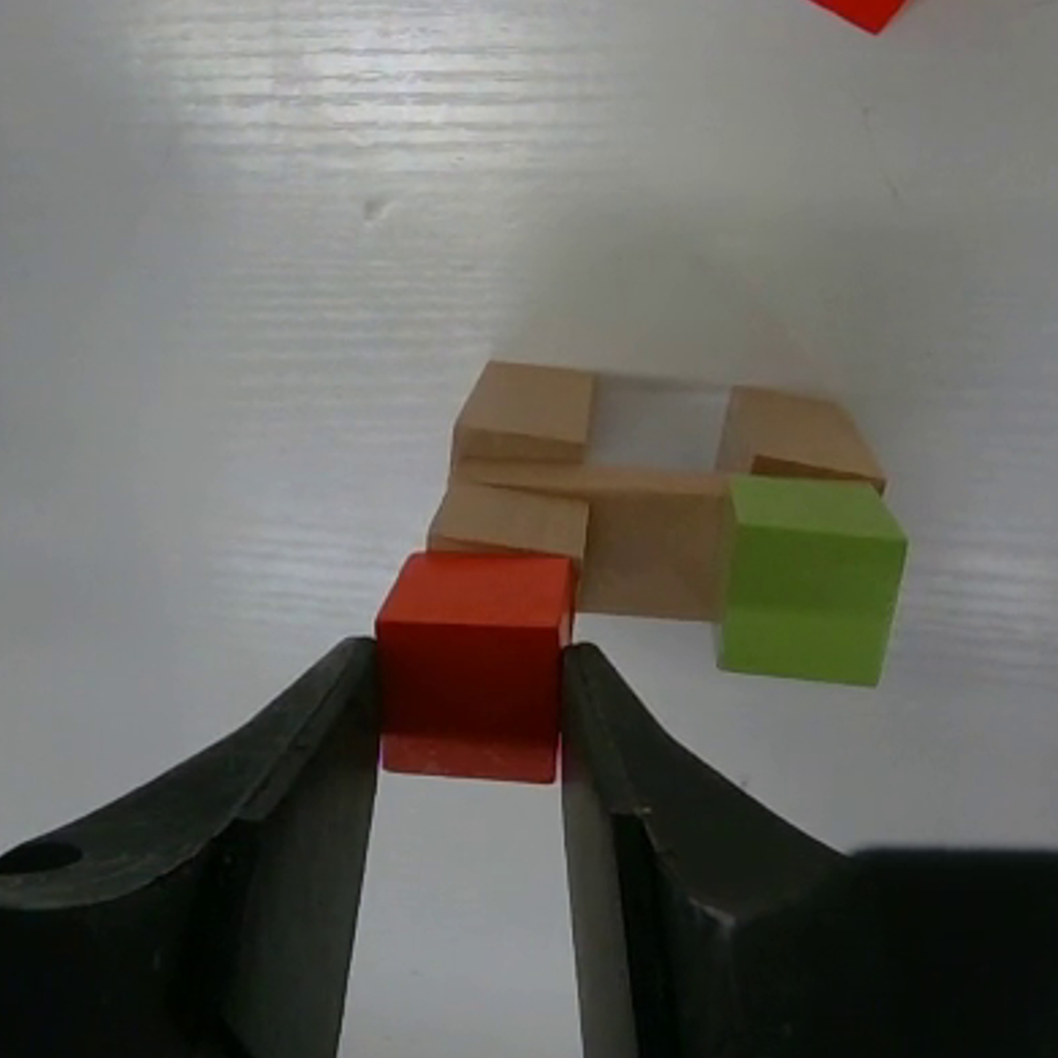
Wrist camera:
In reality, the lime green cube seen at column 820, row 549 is 2.5 centimeters wide.
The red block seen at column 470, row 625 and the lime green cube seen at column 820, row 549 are 5.4 centimeters apart.
